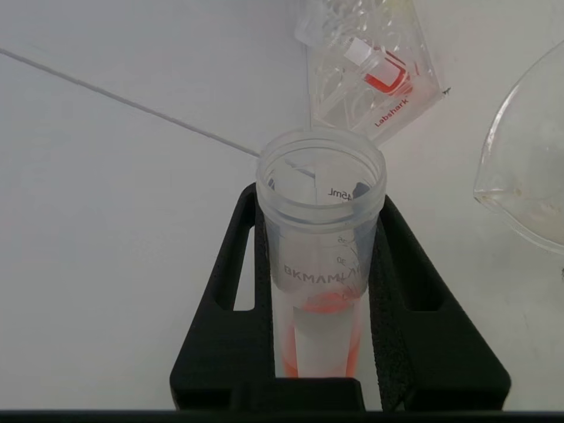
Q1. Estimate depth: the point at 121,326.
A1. 0.273 m

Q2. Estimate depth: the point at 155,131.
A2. 0.351 m

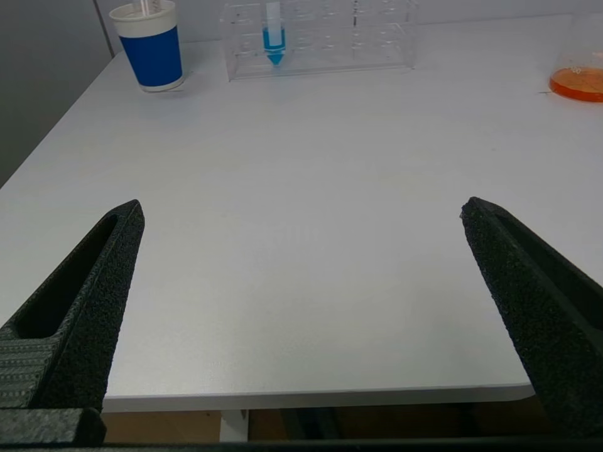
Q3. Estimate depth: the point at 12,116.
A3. 0.787 m

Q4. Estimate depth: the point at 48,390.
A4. 0.065 m

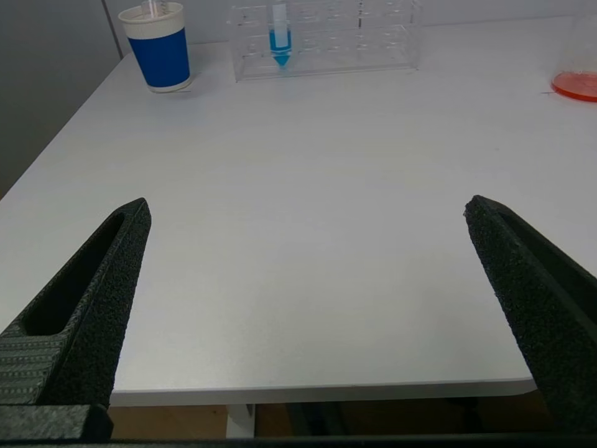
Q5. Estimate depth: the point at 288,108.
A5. 0.458 m

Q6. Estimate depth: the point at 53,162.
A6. 0.404 m

